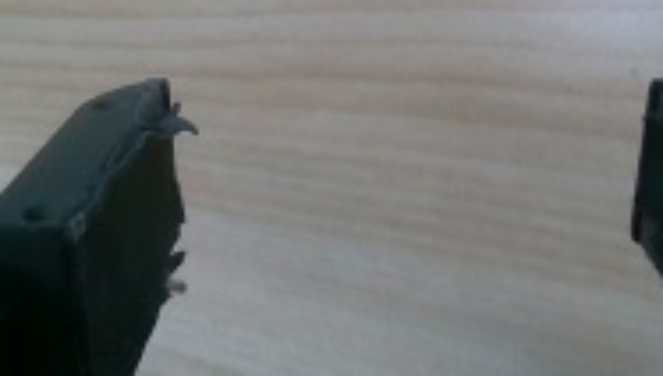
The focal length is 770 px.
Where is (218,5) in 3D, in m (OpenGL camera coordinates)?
(-0.027, 0.043, -0.179)

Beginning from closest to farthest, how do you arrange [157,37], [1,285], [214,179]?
[1,285] < [214,179] < [157,37]

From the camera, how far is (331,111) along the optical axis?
0.16 metres

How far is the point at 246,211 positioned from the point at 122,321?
2.67 inches

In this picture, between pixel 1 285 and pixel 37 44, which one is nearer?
pixel 1 285

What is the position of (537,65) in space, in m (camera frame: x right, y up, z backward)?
(0.043, 0.026, -0.159)

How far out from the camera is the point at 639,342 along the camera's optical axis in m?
0.13

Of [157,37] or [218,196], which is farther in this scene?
[157,37]

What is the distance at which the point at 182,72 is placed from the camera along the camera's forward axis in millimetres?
168

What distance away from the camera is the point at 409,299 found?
134 millimetres

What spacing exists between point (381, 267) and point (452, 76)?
46 millimetres

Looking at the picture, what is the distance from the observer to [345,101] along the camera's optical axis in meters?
0.16

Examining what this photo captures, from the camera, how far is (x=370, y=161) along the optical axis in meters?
0.15

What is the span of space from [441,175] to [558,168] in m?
0.02

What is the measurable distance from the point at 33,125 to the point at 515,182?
100 mm

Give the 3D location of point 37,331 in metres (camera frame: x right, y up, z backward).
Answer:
(-0.026, -0.013, -0.072)

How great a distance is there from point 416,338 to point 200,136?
0.06m

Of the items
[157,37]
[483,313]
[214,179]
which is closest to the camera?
[483,313]

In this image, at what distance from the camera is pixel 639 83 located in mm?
153

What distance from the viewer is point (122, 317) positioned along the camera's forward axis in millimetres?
80

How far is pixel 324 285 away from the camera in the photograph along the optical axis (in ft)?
0.45

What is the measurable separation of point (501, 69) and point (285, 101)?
0.05 metres

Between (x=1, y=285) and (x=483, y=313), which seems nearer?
(x=1, y=285)
